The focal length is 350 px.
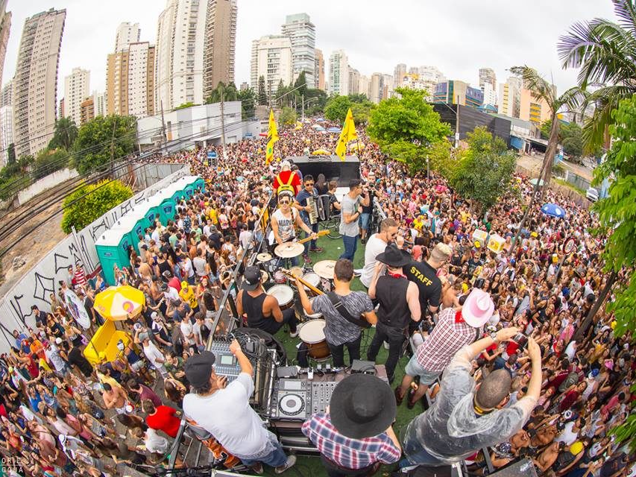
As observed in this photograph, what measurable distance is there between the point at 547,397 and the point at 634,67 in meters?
5.86

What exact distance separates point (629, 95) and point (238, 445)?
8.02 metres

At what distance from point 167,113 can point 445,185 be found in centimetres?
4916

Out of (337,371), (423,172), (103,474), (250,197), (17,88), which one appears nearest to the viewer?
(337,371)

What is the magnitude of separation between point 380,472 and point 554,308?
577cm

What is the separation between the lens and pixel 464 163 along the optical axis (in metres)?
17.0

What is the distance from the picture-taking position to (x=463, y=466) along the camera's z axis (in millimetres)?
3349

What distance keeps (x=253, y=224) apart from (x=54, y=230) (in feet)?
109

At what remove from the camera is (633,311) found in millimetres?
3786

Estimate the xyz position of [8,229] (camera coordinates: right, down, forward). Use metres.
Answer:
(-6.34, -0.19, 7.47)

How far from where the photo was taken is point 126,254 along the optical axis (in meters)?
12.3

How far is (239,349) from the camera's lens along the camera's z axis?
3.35m

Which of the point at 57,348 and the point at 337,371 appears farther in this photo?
the point at 57,348

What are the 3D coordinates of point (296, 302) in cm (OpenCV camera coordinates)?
(-38, 114, 633)

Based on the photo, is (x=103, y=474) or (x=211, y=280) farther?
(x=211, y=280)

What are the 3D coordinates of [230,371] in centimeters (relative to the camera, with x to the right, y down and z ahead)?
(-102, 156, 418)

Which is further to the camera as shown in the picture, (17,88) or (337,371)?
(17,88)

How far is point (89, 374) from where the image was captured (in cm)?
739

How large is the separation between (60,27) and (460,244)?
570 inches

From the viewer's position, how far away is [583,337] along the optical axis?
282 inches

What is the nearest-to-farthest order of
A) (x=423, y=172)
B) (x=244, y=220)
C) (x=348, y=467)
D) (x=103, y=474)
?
(x=348, y=467), (x=103, y=474), (x=244, y=220), (x=423, y=172)

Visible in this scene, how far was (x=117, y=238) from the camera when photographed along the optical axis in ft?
39.8

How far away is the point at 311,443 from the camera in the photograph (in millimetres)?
4042
